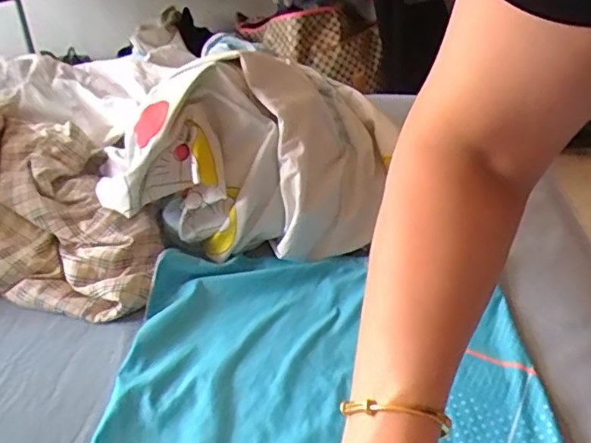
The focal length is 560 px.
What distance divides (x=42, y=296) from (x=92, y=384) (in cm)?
12.9

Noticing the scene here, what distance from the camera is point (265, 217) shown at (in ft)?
2.23

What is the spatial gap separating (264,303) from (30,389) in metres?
0.25

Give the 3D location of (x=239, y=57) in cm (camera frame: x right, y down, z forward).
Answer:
(-6.5, -19.1, 64.9)

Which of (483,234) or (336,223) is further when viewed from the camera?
(336,223)

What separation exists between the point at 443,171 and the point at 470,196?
2.3 cm

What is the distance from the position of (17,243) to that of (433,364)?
51.5cm

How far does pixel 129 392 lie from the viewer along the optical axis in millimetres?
526

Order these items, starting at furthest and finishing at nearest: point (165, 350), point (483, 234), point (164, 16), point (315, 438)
point (164, 16) → point (165, 350) → point (315, 438) → point (483, 234)

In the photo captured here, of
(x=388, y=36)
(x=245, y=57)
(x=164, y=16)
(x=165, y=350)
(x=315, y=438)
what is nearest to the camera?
(x=315, y=438)

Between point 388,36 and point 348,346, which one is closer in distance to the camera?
point 348,346

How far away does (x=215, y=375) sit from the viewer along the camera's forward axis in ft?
1.81

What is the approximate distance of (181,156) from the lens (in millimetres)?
633

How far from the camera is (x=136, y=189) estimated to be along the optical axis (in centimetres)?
61.4

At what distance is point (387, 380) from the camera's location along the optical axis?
1.086 feet

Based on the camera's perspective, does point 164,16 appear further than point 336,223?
Yes

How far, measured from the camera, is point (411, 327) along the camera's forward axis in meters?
0.33

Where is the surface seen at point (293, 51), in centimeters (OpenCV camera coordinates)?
(-0.6, -52.5, 172.6)

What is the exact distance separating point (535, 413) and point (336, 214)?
0.31 m

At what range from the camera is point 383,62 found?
1.82 metres

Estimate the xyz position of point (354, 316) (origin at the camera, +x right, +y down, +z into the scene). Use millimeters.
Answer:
(69, 111, 647)

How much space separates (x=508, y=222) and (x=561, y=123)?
0.225 ft

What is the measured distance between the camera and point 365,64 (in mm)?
1797
